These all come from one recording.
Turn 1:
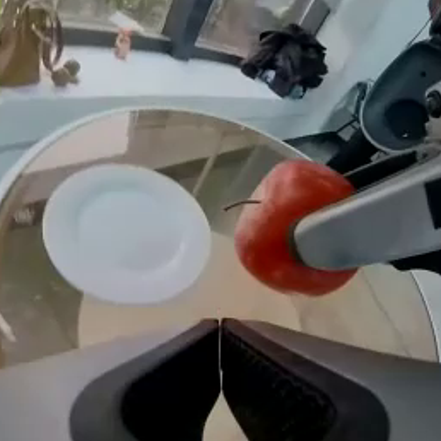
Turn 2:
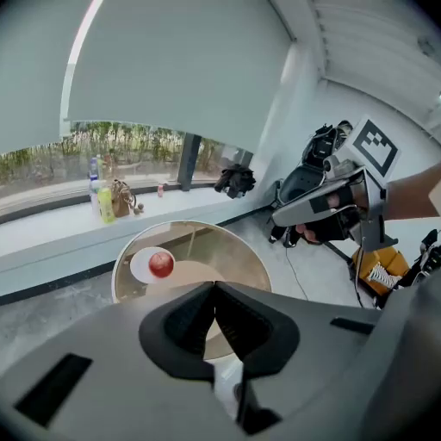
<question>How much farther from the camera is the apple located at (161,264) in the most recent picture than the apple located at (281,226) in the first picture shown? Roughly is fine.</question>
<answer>26 cm</answer>
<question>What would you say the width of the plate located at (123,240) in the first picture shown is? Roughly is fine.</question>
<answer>15 cm</answer>
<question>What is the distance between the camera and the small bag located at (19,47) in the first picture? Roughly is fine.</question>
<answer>36 cm</answer>
